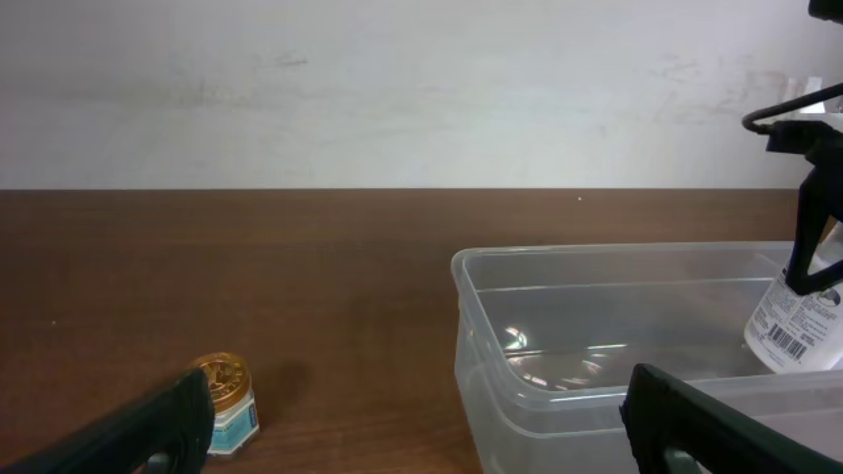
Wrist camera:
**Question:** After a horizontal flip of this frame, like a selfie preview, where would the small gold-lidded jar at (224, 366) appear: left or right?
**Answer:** right

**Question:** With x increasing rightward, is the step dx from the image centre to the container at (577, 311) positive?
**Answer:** yes

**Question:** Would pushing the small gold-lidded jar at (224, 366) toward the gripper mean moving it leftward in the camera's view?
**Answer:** no

